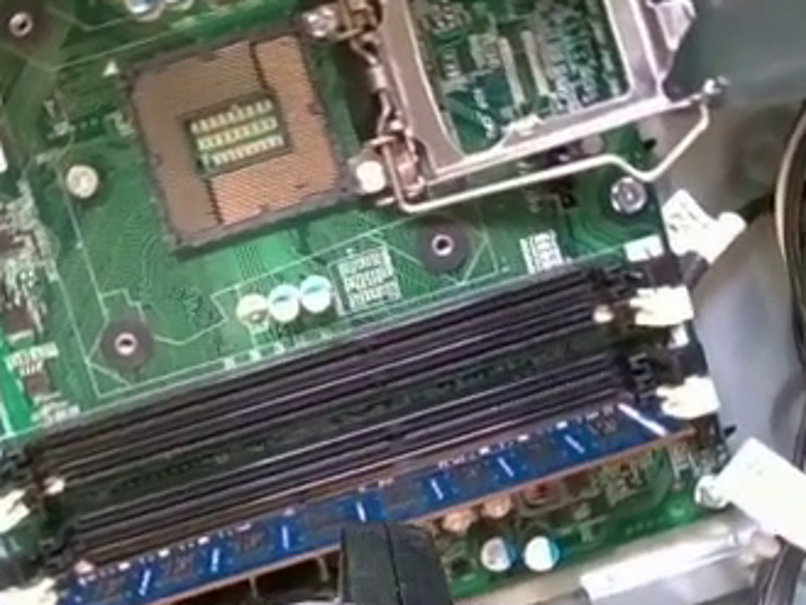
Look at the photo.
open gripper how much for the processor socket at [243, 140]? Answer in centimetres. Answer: 4.0 centimetres.
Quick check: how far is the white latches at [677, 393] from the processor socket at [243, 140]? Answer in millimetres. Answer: 109 millimetres.
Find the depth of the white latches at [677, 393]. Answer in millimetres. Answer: 206 millimetres.
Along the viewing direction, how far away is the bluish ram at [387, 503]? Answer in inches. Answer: 7.8 inches.
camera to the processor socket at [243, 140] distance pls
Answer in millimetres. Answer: 217 millimetres.
